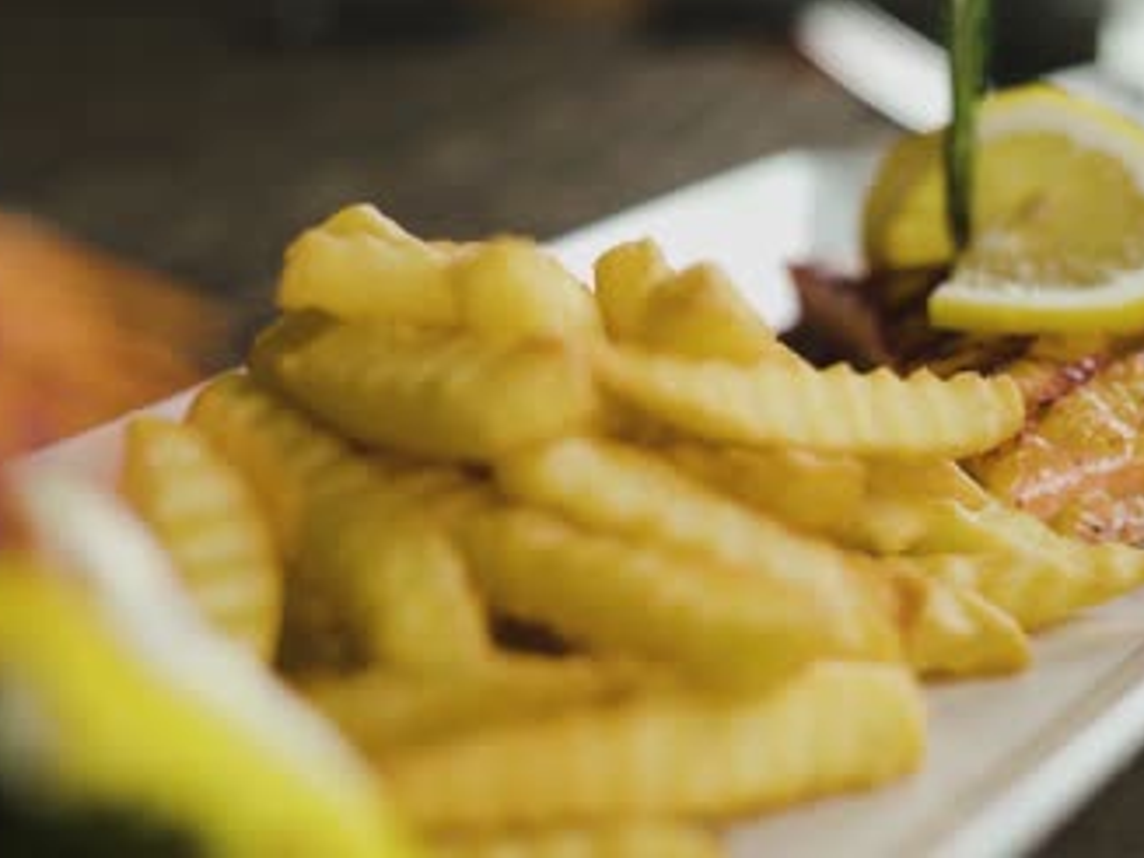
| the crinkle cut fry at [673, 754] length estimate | 7.1 cm |
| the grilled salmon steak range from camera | 62.5 cm |
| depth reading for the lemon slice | 68.6 cm |
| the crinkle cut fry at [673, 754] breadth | 1.5 cm |
